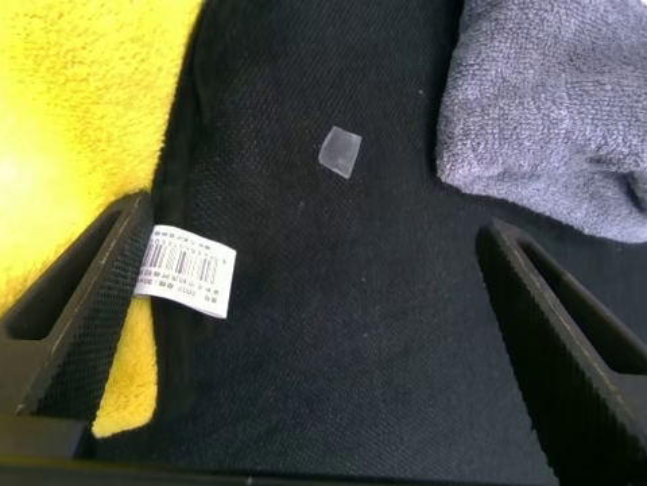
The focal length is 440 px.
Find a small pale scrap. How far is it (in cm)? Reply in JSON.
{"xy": [339, 153], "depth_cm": 15.8}
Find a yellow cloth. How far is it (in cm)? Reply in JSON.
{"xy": [12, 92], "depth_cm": 9.6}
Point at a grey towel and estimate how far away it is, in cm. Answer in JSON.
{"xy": [572, 139], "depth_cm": 16.7}
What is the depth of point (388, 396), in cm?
16.9
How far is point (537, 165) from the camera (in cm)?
17.4
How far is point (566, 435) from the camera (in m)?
0.080
